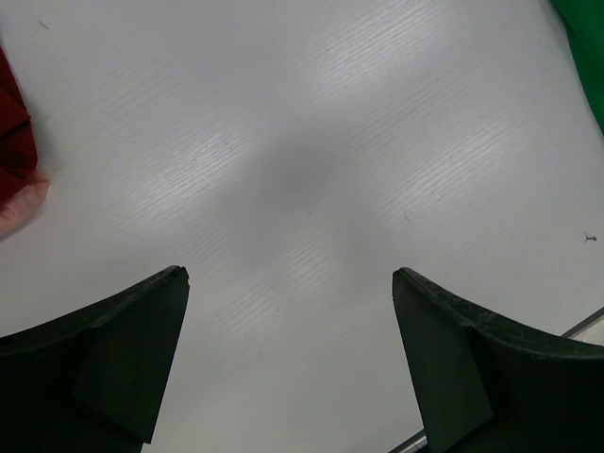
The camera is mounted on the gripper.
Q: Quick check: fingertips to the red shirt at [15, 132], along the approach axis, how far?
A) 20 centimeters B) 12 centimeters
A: B
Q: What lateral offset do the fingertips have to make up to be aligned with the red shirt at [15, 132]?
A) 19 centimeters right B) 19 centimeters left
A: B
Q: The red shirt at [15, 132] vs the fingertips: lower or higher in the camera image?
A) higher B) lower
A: A
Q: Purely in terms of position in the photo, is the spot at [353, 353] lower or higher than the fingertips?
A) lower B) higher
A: A
